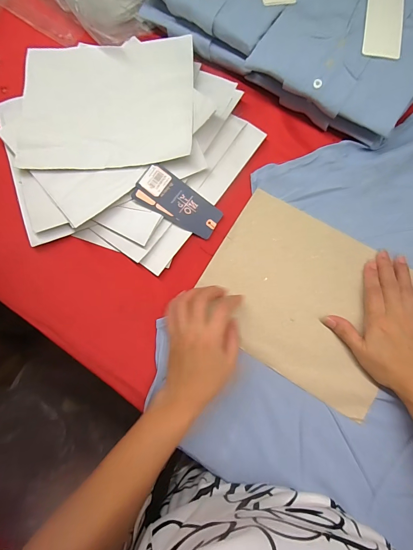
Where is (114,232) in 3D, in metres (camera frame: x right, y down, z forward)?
(-0.127, -0.058, 0.415)

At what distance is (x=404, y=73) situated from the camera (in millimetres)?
370

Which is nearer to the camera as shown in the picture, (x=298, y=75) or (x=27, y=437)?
(x=298, y=75)

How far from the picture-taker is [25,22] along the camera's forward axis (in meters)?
0.50

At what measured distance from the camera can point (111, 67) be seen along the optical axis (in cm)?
46.2

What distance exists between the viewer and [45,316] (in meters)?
0.41

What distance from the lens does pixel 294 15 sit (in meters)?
0.40

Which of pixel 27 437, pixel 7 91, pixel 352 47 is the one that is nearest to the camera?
pixel 352 47

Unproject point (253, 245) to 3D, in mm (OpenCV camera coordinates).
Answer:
(64, -39, 404)

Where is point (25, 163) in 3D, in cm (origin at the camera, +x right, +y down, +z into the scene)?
(-25.7, -15.9, 42.6)

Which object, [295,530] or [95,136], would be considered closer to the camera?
[295,530]

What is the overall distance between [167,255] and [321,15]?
1.235 ft

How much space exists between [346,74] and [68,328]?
19.20 inches

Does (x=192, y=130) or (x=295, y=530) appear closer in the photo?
(x=295, y=530)

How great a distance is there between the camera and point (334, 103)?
1.239 ft

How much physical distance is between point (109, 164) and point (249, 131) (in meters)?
0.20

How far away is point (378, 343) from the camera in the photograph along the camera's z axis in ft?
1.13

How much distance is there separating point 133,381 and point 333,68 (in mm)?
474

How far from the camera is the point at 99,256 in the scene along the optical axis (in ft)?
1.37

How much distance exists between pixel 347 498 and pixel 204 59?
61.2cm

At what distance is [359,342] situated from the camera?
354mm

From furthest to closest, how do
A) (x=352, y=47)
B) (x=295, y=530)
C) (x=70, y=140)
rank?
(x=70, y=140)
(x=352, y=47)
(x=295, y=530)

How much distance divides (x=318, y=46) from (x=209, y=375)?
43.3 cm
